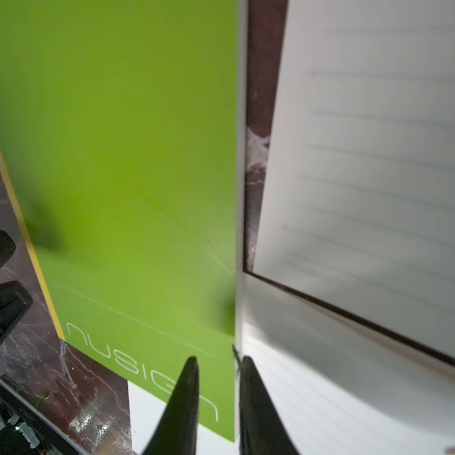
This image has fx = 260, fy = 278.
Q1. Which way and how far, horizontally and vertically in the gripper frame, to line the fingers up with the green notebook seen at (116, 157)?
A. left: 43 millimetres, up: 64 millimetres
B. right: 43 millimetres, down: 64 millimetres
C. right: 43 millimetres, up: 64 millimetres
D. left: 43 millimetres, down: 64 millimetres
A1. A.

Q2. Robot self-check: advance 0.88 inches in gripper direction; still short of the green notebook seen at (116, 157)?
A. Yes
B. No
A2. A.

